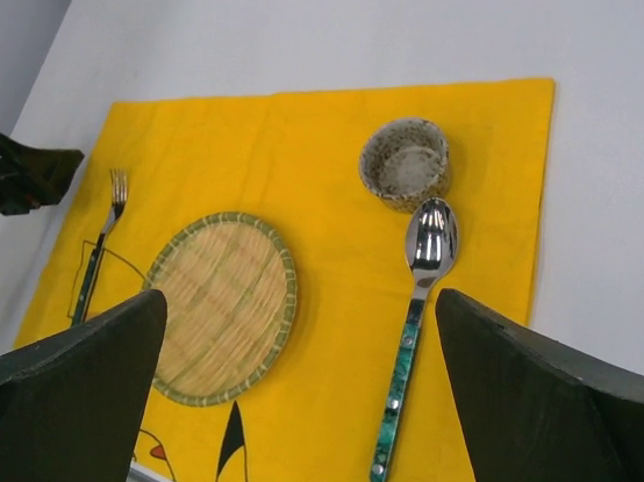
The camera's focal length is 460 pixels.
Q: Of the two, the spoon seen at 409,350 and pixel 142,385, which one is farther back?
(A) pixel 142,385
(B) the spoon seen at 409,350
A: (B)
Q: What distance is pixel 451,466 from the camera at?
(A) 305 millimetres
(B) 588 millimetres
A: (A)
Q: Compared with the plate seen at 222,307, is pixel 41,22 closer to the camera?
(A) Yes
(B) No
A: (B)
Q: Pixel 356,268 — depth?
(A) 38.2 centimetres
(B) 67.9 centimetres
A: (A)
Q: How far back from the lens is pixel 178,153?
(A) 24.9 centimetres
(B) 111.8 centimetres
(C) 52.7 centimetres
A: (C)
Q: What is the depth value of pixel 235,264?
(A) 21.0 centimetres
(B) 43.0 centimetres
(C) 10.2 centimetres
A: (B)
